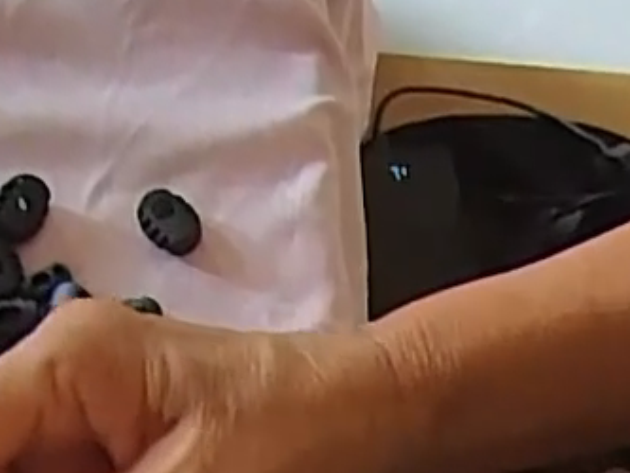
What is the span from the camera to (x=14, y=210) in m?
0.35

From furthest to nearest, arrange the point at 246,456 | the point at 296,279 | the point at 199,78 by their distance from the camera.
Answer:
the point at 199,78
the point at 296,279
the point at 246,456

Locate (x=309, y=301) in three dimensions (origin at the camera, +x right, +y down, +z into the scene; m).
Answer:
(-0.002, 0.021, 0.352)

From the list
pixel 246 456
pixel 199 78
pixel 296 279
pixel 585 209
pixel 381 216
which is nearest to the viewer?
pixel 246 456

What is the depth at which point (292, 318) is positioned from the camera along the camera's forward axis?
0.35 metres

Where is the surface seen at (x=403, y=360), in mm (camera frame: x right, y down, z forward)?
(23, 32, 286)

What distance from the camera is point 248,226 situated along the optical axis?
368 mm

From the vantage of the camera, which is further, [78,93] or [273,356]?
[78,93]

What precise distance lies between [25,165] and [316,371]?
0.15m

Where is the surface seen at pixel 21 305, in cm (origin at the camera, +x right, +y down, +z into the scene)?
(-9.0, 2.1, 34.1)

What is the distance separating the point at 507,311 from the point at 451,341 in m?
0.02

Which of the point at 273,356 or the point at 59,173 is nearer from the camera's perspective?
the point at 273,356

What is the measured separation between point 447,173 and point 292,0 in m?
0.25

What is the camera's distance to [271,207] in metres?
0.37

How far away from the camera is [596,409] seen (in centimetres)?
30.6

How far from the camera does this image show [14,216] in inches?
13.93

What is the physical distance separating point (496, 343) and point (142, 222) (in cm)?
13.0

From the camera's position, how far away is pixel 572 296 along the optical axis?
0.30 metres

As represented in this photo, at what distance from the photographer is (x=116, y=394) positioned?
259mm

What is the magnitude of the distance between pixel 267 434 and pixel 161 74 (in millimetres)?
176

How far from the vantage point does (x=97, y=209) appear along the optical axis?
370 millimetres

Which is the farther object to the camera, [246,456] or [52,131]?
[52,131]

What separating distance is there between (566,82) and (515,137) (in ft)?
0.25
